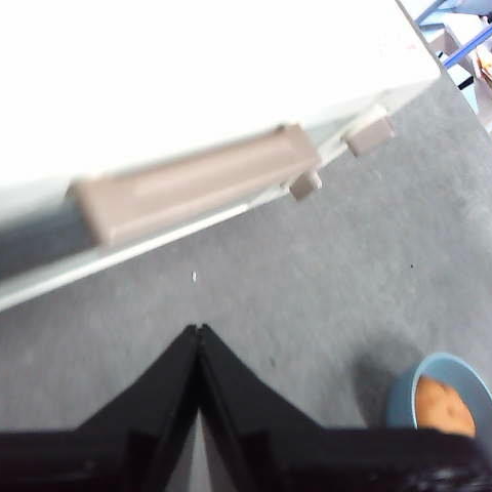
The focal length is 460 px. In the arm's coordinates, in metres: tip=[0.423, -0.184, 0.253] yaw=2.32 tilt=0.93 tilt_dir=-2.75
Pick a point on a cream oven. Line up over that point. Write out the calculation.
Cream oven: pixel (119, 103)
Spot straight below the gripper: (50, 443)
Offset right in the image ≈ -0.022 m (measured parallel to the ground, though from here the point appears right of the landing spot)
Offset up in the image ≈ 0.105 m
Image right, in the arm's axes = (cos(yaw), sin(yaw)) = (cos(2.32), sin(2.32)) = (-0.681, 0.732)
Image up, in the arm's axes = (-sin(yaw), cos(yaw)) = (-0.732, -0.681)
Move = offset right * image right + offset up * image up = -0.022 * (-0.681, 0.732) + 0.105 * (-0.732, -0.681) = (-0.062, -0.088) m
Target = tip + move = (0.423, -0.184) + (-0.062, -0.088) = (0.361, -0.272) m
Length of the move = sqrt((-0.062)^2 + (-0.088)^2) = 0.108 m
Already lined up (within 0.02 m)? 0.108 >= 0.02, so no
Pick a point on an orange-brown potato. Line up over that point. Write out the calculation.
Orange-brown potato: pixel (445, 407)
Spot straight below the gripper: (50, 443)
Offset right in the image ≈ 0.324 m
Offset up in the image ≈ 0.035 m
Image right, in the arm's axes = (cos(yaw), sin(yaw)) = (cos(2.32), sin(2.32)) = (-0.681, 0.732)
Image up, in the arm's axes = (-sin(yaw), cos(yaw)) = (-0.732, -0.681)
Move = offset right * image right + offset up * image up = 0.324 * (-0.681, 0.732) + 0.035 * (-0.732, -0.681) = (-0.246, 0.213) m
Target = tip + move = (0.423, -0.184) + (-0.246, 0.213) = (0.177, 0.029) m
Length of the move = sqrt((-0.246)^2 + 0.213^2) = 0.325 m
Already lined up (within 0.02 m)? 0.325 >= 0.02, so no
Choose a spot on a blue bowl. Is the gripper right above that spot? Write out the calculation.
Blue bowl: pixel (400, 390)
Spot straight below the gripper: (50, 443)
Offset right in the image ≈ 0.292 m
Offset up in the image ≈ 0.051 m
Image right, in the arm's axes = (cos(yaw), sin(yaw)) = (cos(2.32), sin(2.32)) = (-0.681, 0.732)
Image up, in the arm's axes = (-sin(yaw), cos(yaw)) = (-0.732, -0.681)
Move = offset right * image right + offset up * image up = 0.292 * (-0.681, 0.732) + 0.051 * (-0.732, -0.681) = (-0.236, 0.179) m
Target = tip + move = (0.423, -0.184) + (-0.236, 0.179) = (0.187, -0.005) m
Length of the move = sqrt((-0.236)^2 + 0.179^2) = 0.296 m
Lined up (within 0.02 m)? 0.296 >= 0.02, so no
